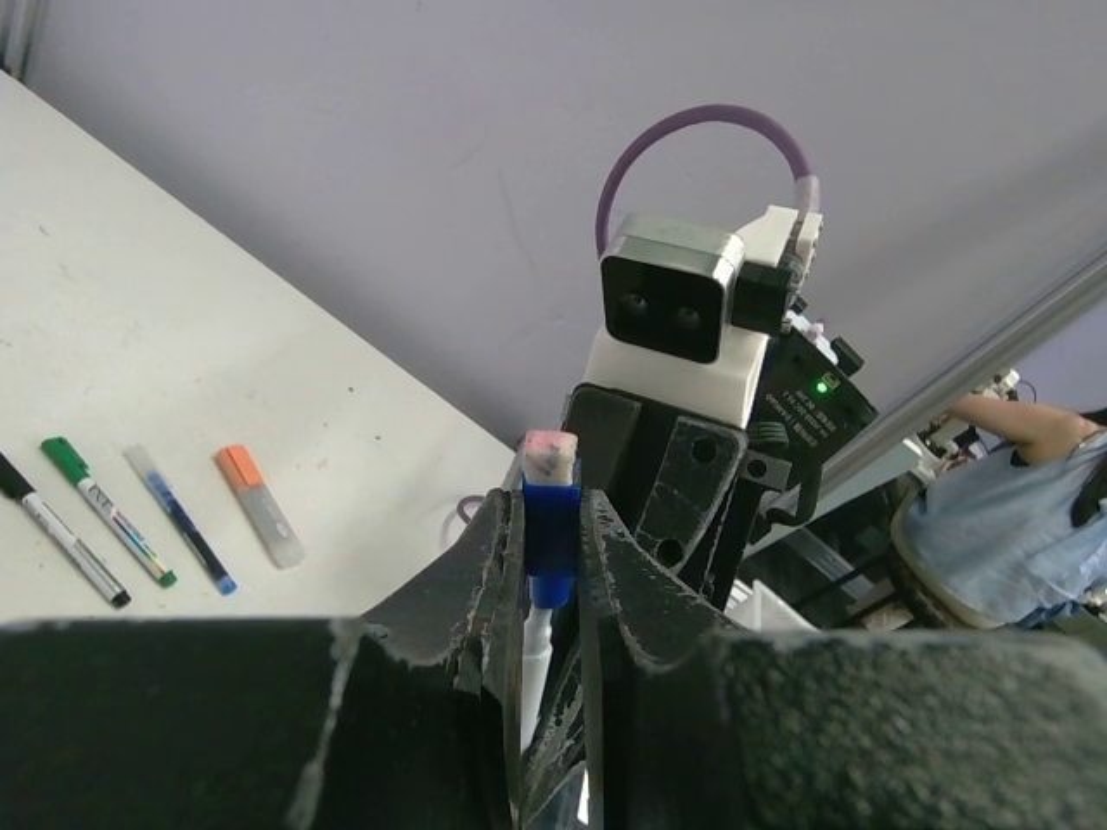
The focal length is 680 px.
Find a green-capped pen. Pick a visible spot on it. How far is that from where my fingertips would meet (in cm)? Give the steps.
Where the fingertips would meet: at (554, 504), depth ≈ 14.9 cm
Green-capped pen: at (59, 450), depth ≈ 48.5 cm
Ahead = object depth − fingertip depth = 48.5 − 14.9 = 33.6 cm
Right of the fingertips ≈ -35.8 cm
Down from the fingertips ≈ 0.3 cm
Total distance = √(ahead² + right² + down²) = √(33.6² + (-35.8)² + 0.3²) = 49.1 cm
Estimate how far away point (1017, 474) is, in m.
1.65
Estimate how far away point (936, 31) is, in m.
0.56
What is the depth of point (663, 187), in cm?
66.4
